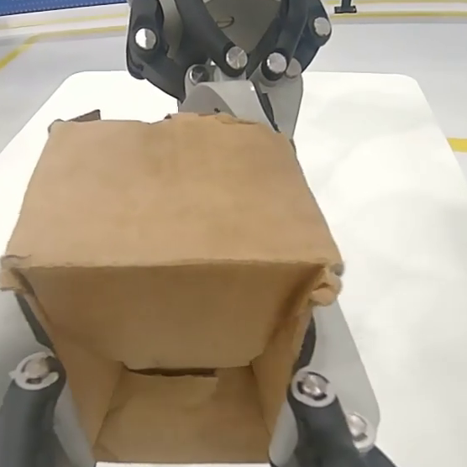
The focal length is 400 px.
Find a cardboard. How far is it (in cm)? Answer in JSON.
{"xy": [173, 254], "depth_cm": 7.8}
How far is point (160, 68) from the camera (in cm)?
15.5
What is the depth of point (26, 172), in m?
0.521
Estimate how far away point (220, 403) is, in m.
0.121
